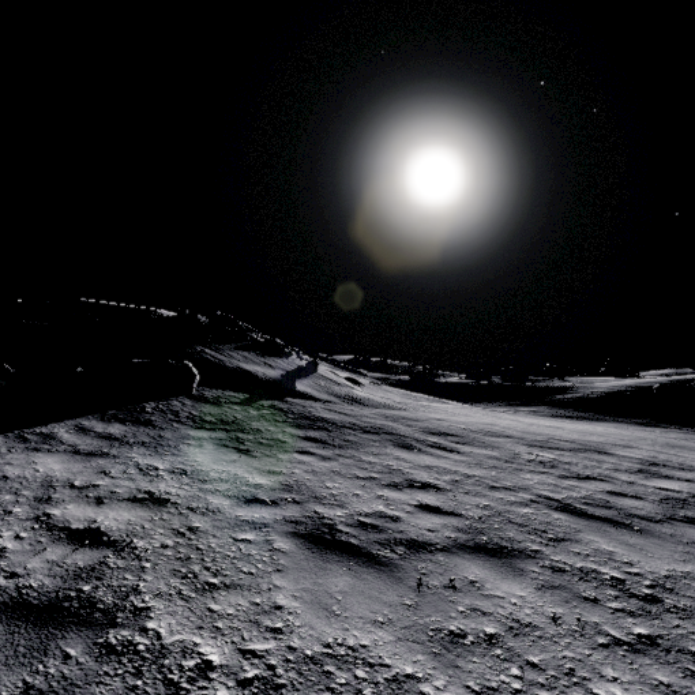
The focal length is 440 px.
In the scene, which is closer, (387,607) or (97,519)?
(387,607)

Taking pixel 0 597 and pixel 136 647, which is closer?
pixel 136 647

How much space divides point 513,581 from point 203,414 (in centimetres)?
786

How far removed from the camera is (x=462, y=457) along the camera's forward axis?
9.87 metres

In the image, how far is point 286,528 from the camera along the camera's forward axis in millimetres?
4887

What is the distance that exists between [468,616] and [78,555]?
132 inches

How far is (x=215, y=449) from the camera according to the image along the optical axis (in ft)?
26.4

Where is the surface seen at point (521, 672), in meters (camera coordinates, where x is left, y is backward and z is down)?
(-1.16, -3.10, 2.20)

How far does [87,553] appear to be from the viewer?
384cm

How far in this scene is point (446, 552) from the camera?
4.79 metres

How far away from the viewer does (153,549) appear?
4.05m

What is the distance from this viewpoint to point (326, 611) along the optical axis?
3483mm

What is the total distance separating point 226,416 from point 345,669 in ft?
27.0

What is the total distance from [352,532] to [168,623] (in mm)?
2321

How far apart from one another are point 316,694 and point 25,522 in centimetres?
343

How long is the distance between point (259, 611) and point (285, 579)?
496 mm

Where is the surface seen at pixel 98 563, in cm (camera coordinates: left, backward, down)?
(215, -371, 187)

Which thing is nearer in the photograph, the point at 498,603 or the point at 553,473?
the point at 498,603

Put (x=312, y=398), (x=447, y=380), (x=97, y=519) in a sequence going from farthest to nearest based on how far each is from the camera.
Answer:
(x=447, y=380) → (x=312, y=398) → (x=97, y=519)

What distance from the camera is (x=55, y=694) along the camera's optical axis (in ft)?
7.87

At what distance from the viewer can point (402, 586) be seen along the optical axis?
399cm

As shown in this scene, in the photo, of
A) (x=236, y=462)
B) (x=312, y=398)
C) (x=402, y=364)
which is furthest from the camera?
(x=402, y=364)

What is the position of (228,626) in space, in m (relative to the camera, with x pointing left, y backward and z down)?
(0.86, -3.15, 2.00)
